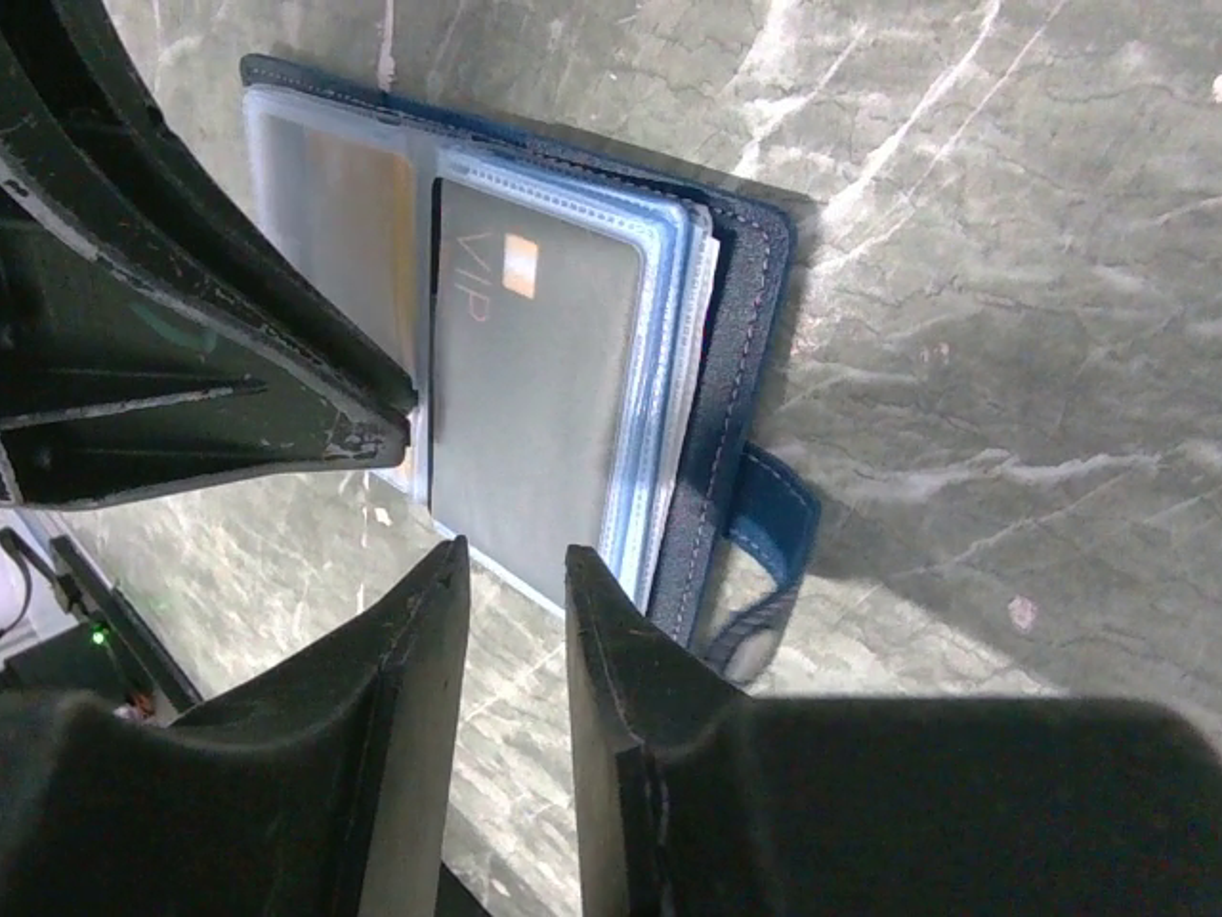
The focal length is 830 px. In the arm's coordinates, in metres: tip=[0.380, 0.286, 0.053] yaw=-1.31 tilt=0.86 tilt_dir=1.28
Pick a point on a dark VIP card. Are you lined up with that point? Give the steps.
Dark VIP card: at (539, 281)
Going straight down, the gripper lands at: (633, 494)
Gap right in the picture ≈ -0.023 m
Gap up in the picture ≈ 0.040 m
Picture right, in the arm's axes = (cos(yaw), sin(yaw)) = (cos(-1.31), sin(-1.31)) = (0.258, -0.966)
Picture up, in the arm's axes = (-sin(yaw), cos(yaw)) = (0.966, 0.258)
Move = gap right × picture right + gap up × picture up = -0.023 × (0.258, -0.966) + 0.040 × (0.966, 0.258) = (0.033, 0.033) m
Goal = tip + move = (0.380, 0.286) + (0.033, 0.033) = (0.413, 0.319) m
Distance to move = √(0.033² + 0.033²) = 0.047 m
Lined up (within 0.02 m)? 0.047 ≥ 0.02, so no
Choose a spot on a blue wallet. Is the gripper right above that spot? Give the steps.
Blue wallet: at (741, 501)
Going straight down, the gripper lands at: (633, 494)
Gap right in the picture ≈ 0.022 m
Gap up in the picture ≈ 0.005 m
Picture right, in the arm's axes = (cos(yaw), sin(yaw)) = (cos(-1.31), sin(-1.31)) = (0.258, -0.966)
Picture up, in the arm's axes = (-sin(yaw), cos(yaw)) = (0.966, 0.258)
Move = gap right × picture right + gap up × picture up = 0.022 × (0.258, -0.966) + 0.005 × (0.966, 0.258) = (0.011, -0.020) m
Goal = tip + move = (0.380, 0.286) + (0.011, -0.020) = (0.391, 0.266) m
Distance to move = √(0.011² + (-0.020)²) = 0.023 m
Lined up (within 0.02 m)? 0.023 ≥ 0.02, so no
